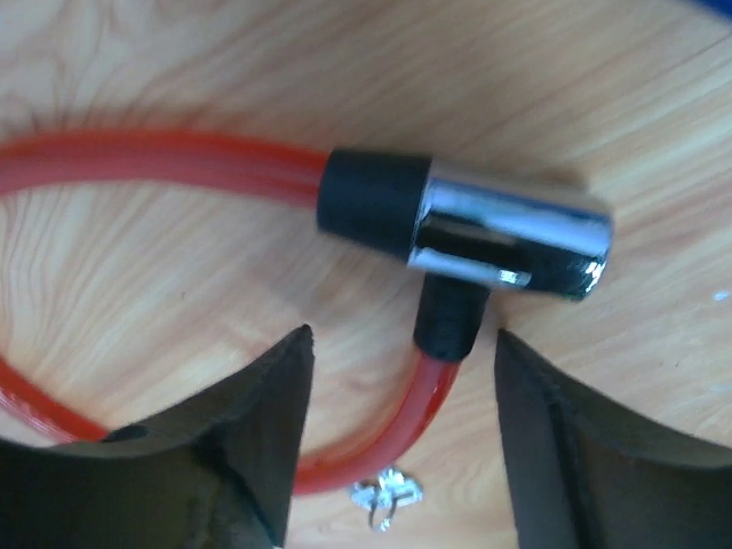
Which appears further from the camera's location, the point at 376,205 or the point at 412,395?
the point at 412,395

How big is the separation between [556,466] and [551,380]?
0.065 ft

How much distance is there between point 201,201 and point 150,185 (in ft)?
0.05

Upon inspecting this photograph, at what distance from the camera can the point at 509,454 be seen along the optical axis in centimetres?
12.0

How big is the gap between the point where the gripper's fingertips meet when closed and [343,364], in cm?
3.3

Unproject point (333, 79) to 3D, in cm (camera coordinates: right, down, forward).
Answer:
(-0.7, -4.2, 10.6)

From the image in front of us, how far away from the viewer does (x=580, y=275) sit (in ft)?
0.32

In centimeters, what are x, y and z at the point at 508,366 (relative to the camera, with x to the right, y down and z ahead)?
(3.6, 2.3, 12.0)

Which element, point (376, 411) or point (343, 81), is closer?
point (343, 81)

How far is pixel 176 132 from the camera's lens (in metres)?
0.12

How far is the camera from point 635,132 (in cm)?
9.9

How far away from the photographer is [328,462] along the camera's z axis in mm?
218

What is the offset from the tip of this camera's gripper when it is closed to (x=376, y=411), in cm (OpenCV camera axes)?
(-0.7, 3.3, 3.9)

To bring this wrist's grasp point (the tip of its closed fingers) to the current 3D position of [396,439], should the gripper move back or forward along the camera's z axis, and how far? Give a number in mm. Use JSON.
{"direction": "forward", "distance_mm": 33}

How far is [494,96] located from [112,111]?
91 mm

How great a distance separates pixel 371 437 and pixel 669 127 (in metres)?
0.15

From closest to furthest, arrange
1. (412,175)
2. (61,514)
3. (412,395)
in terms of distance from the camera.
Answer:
(61,514) < (412,175) < (412,395)

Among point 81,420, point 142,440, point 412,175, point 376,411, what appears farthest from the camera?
point 81,420

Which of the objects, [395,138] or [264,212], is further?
[264,212]

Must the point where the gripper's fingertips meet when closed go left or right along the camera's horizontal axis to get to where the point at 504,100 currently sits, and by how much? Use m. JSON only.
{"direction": "right", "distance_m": 0.017}

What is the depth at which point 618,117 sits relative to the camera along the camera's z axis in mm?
98

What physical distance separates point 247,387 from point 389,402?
0.09m

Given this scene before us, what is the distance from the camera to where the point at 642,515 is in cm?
5.4

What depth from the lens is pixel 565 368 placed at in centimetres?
15.1

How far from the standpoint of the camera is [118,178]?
5.37 inches

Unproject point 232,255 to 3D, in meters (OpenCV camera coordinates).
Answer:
(-0.038, -0.005, 0.148)

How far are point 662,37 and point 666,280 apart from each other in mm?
61
